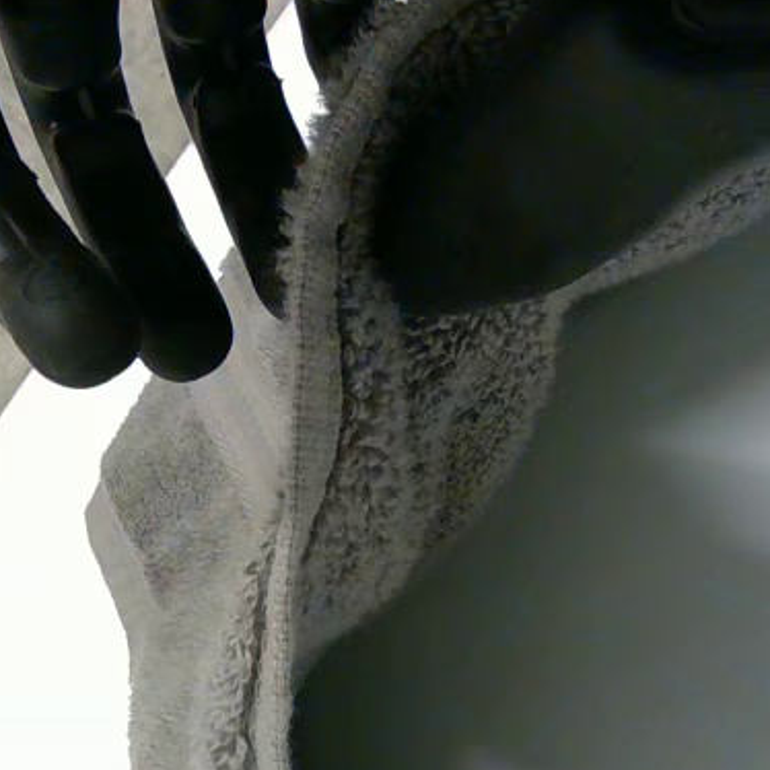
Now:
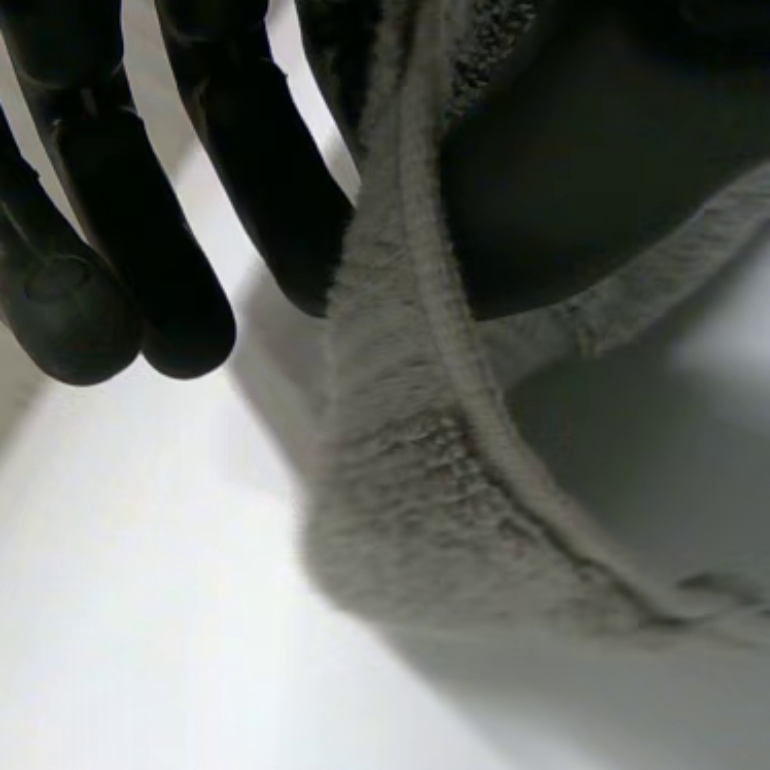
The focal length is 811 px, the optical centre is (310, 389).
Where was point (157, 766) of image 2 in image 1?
out of view
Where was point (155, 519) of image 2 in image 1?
[33, 659]
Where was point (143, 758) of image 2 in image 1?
out of view
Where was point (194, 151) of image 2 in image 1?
hidden
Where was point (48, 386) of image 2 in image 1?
out of view
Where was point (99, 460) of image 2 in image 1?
out of view
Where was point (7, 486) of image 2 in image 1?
out of view
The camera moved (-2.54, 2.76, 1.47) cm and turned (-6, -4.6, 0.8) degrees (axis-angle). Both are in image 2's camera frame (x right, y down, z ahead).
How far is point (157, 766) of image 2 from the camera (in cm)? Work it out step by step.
Match in image 1: out of view, so can't triangulate
Depth by eye ≈ 30.3 cm
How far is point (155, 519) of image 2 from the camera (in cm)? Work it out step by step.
Match in image 1: (33, 659)
Lens distortion: small
Corrected for the turn = (33, 659) rotated by (6, 4.6, -0.8) degrees = (114, 566)
Disparity in y = 566 - 519 = 47 px
Pixels from centre = 566 - 389 = 177 px
Depth = (focal length · move down - pixels from centre · move ahead) / disparity = (811 · 2.76 - 177 · 1.47) / 47 = (2238.36 - 260.19) / 47 = 1978.17 / 47 = 42.1 cm
